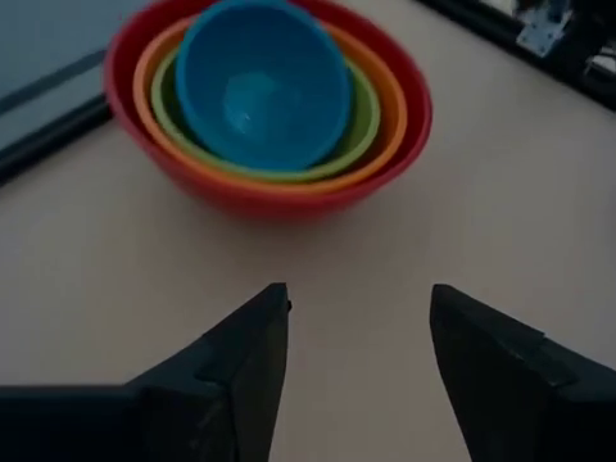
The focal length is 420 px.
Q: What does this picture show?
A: A gripper's two dark fingers reach over a pale surface toward a set of colourful nested bowls.
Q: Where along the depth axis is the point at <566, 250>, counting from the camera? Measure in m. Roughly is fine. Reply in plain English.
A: Its depth is about 0.44 meters.
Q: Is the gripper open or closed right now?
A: It's open.
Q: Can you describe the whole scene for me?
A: A stack of red, orange, green and blue bowls sits nested together on a pale surface near the top of the view. Two dark gripper fingers come in from the bottom with nothing between them. The picture is dim and a bit blurry, with dark edges and other items partly visible in the upper corners.
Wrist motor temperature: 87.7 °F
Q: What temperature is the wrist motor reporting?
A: The wrist motor is reporting 87.7 °F.
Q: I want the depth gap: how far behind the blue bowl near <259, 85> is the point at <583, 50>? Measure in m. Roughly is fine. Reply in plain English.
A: That's about 0.17 meters.
